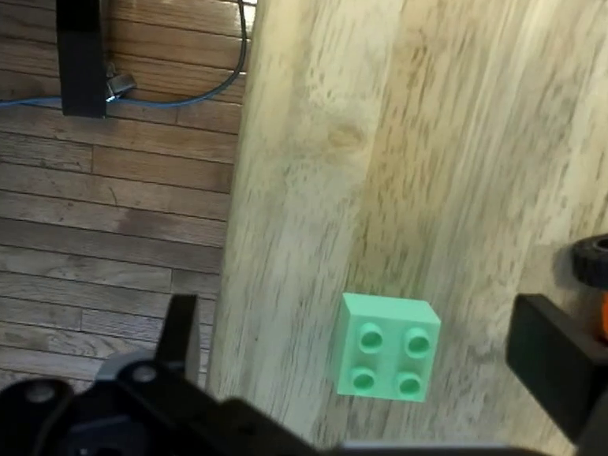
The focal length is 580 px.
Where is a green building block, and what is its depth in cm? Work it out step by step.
Position in the image: (386, 325)
Opposite edges: (379, 397), (390, 298)
Span in pixels = sqrt((390 - 379)**2 + (397 - 298)**2) = 100 px
Real span ~ 3.6 cm
Depth = focal length * real span / span in pixels = 580 * 3.6 / 100 = 20.9 cm
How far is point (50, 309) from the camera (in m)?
1.27
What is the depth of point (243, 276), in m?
0.22
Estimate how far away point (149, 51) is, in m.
1.08
